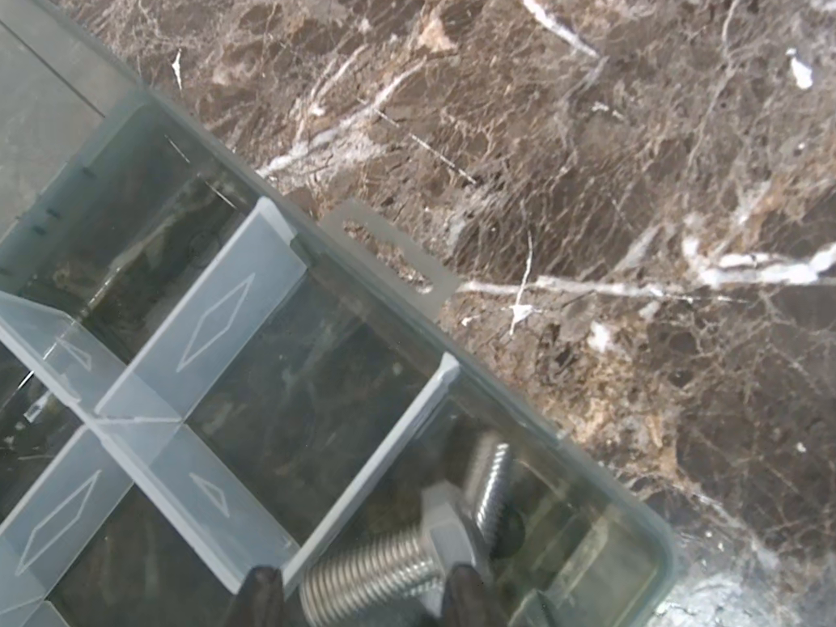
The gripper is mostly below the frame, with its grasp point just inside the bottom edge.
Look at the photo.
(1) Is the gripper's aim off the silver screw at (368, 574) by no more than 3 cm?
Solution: No
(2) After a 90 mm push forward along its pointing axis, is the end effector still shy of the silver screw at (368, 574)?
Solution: No
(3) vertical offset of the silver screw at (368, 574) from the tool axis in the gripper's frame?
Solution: Down: 5.3 cm
